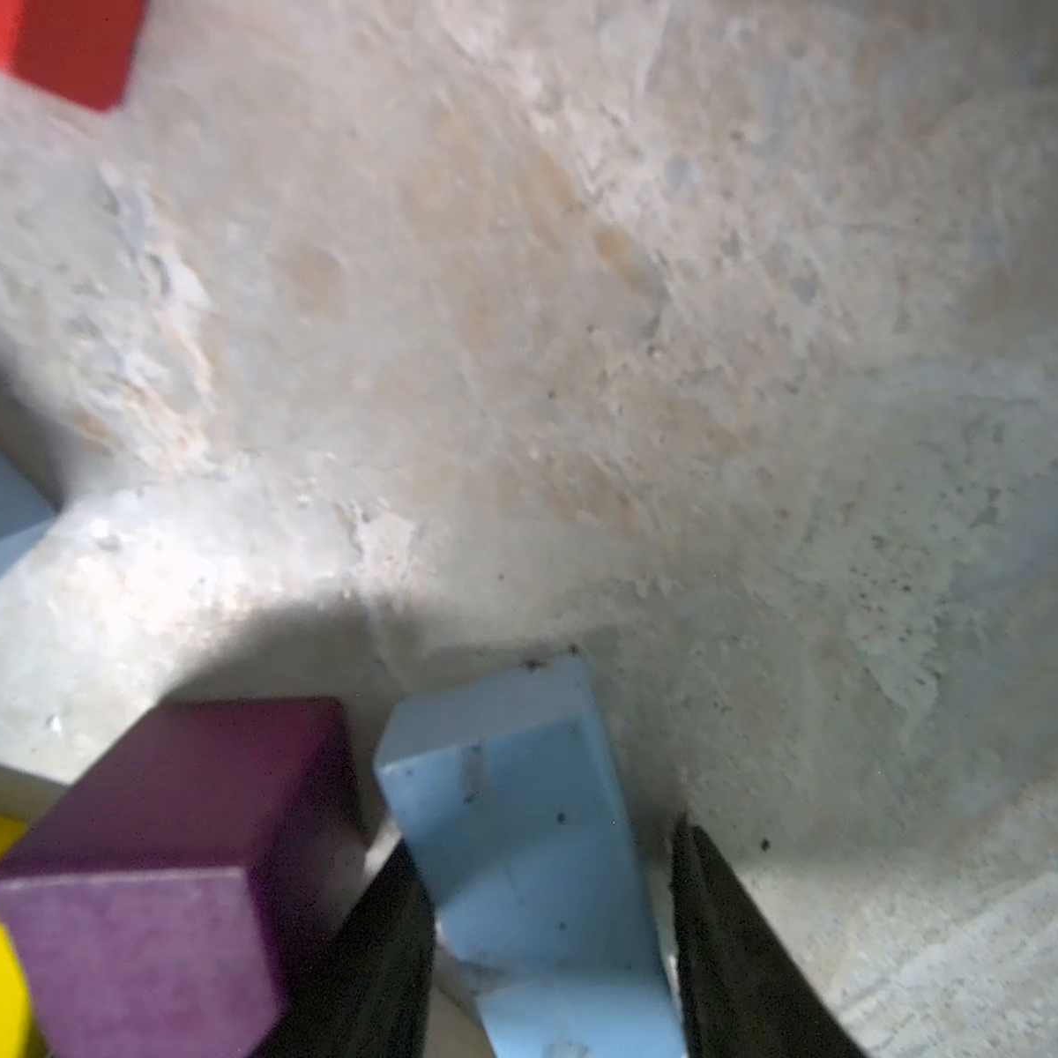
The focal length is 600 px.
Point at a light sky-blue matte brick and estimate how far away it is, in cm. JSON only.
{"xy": [493, 765], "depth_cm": 7.6}
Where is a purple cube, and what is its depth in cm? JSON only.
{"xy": [175, 894], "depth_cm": 6.2}
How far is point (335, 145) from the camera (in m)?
0.07
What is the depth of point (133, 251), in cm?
7.2
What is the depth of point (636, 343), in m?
0.08
